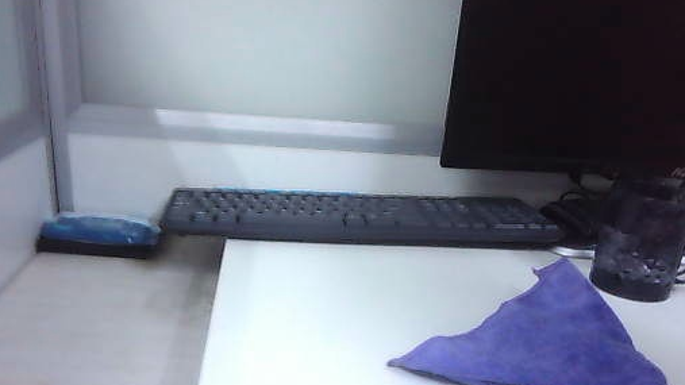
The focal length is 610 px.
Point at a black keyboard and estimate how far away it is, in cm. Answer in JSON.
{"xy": [295, 216], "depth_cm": 66.5}
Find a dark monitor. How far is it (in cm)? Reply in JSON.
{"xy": [592, 61], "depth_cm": 64.4}
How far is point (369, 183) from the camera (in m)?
0.773
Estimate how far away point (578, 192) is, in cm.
75.9
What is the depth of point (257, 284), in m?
0.546
